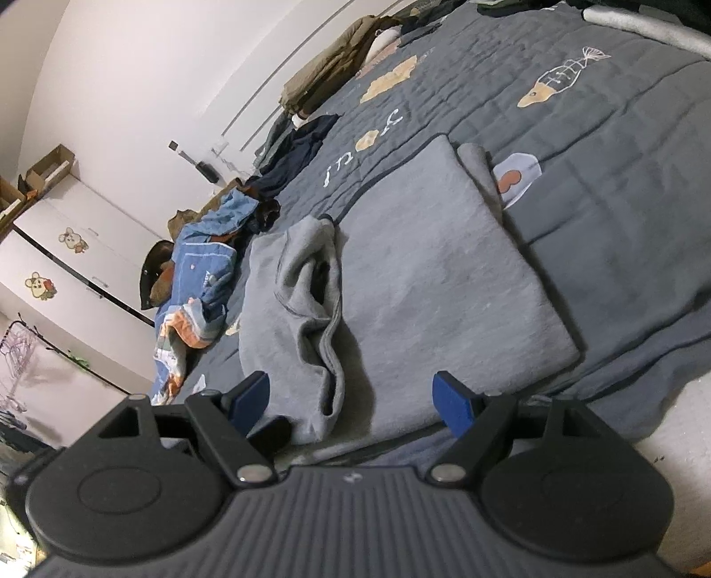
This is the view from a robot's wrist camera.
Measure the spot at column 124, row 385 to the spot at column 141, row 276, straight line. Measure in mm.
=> 1275 millimetres.
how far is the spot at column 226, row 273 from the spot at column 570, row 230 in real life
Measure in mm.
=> 662 millimetres.
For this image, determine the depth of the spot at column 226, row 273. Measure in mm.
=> 692 millimetres.
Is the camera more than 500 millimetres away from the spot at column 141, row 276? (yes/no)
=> Yes.
